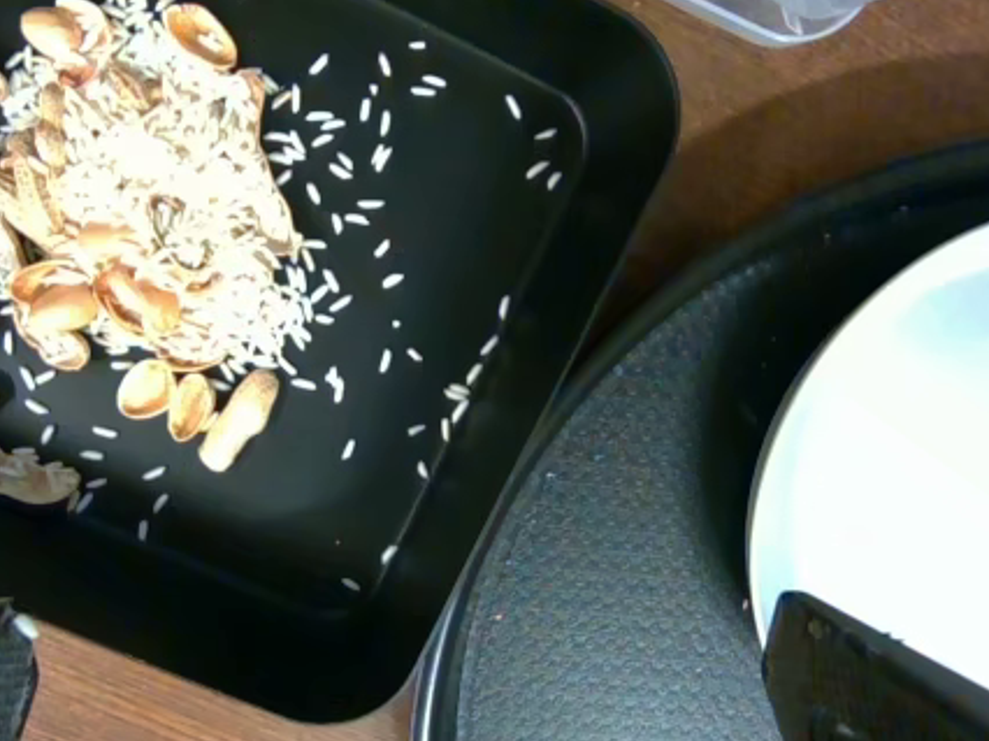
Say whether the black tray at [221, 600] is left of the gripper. yes
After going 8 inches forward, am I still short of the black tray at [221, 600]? no
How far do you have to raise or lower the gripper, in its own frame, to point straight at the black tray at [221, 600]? 3.3 inches down
